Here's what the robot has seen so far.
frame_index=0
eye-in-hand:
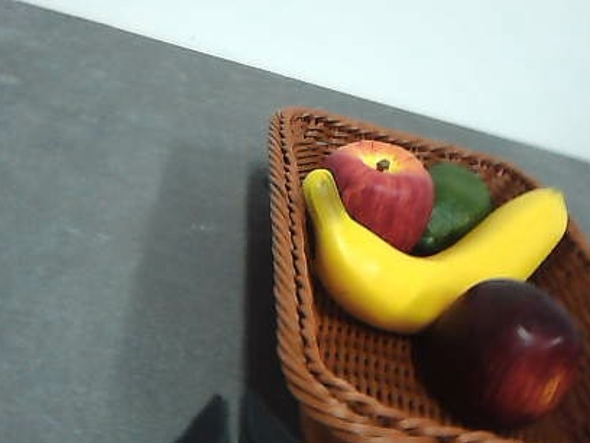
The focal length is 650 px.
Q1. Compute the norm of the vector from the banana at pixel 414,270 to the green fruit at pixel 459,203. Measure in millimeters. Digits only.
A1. 95

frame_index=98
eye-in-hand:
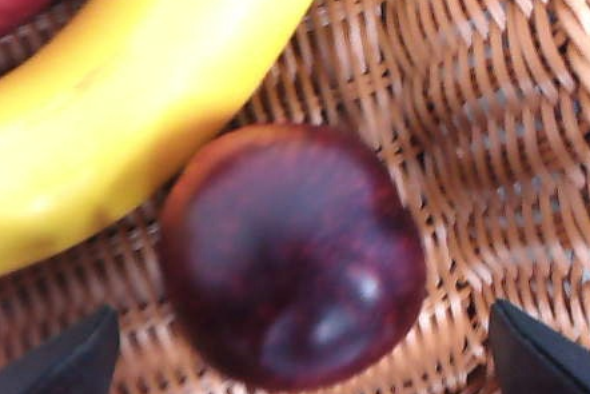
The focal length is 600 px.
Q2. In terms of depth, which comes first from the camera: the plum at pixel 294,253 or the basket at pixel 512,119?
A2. plum

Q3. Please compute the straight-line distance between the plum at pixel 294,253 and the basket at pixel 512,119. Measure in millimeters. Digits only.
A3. 68

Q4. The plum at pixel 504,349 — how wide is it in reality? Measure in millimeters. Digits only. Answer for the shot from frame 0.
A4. 69

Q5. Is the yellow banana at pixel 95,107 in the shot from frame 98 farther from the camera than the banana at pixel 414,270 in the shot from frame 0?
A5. no

